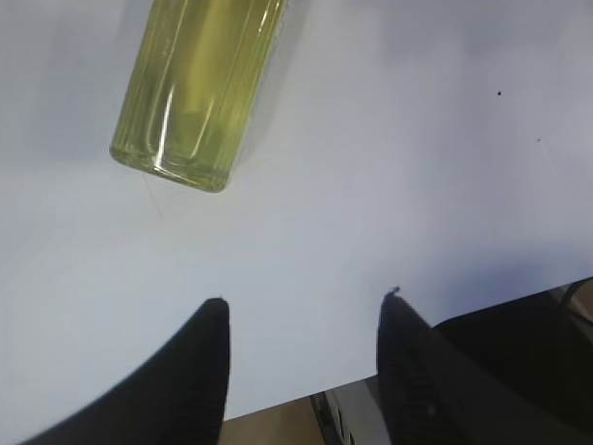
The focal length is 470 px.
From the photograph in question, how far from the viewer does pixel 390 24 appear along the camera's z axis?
0.28 metres

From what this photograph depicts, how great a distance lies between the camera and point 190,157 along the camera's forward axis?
23.2cm

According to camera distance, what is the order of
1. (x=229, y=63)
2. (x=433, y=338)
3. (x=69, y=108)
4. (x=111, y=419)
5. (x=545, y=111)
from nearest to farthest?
1. (x=111, y=419)
2. (x=433, y=338)
3. (x=229, y=63)
4. (x=69, y=108)
5. (x=545, y=111)

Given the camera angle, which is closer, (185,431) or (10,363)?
(185,431)

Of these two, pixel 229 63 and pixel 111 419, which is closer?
pixel 111 419

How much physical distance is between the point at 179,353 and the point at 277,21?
7.26 inches

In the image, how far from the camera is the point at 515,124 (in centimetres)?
29.8

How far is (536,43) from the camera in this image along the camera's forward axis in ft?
0.94

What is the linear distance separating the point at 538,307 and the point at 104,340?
0.30 meters

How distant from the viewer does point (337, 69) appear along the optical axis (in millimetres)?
280

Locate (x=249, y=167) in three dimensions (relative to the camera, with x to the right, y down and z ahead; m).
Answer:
(-0.029, -0.034, 0.288)

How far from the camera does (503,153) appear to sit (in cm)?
30.2

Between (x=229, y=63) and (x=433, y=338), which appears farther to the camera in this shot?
(x=229, y=63)

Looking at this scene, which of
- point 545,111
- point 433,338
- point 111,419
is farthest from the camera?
point 545,111

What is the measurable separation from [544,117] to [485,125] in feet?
0.12

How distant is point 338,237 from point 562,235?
150 millimetres

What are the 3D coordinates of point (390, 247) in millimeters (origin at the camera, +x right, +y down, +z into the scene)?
(61, 16, 309)

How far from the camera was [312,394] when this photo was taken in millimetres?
331

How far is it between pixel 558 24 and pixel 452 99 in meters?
0.08

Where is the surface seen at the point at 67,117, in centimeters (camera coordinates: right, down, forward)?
(-13.1, -6.0, 27.1)

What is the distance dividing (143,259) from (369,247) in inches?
5.63

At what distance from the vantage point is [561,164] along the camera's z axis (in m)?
0.31

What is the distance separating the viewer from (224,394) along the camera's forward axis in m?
0.11
